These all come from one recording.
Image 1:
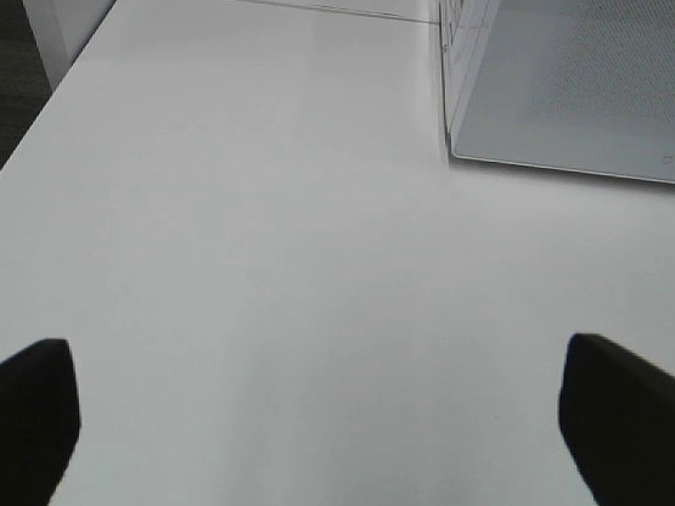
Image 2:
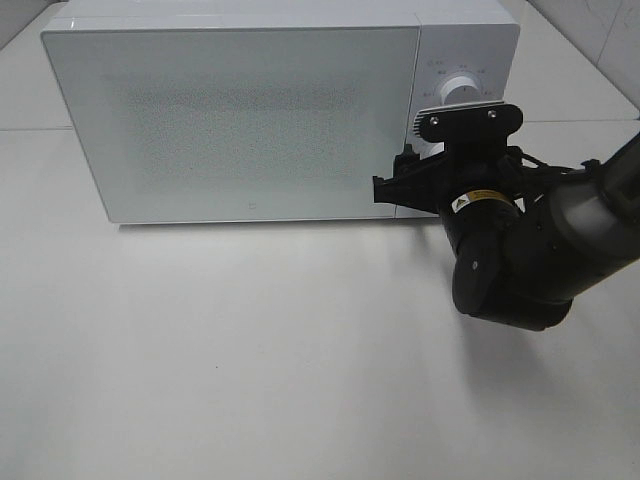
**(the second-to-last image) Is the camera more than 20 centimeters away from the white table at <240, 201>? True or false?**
true

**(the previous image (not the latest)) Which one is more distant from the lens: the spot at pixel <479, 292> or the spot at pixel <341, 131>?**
the spot at pixel <341, 131>

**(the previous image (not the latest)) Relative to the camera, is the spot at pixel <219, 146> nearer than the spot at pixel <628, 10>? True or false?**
false

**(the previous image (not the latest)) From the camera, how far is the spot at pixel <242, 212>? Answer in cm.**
47.5 centimeters

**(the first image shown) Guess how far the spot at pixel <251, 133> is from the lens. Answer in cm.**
53.5 centimeters

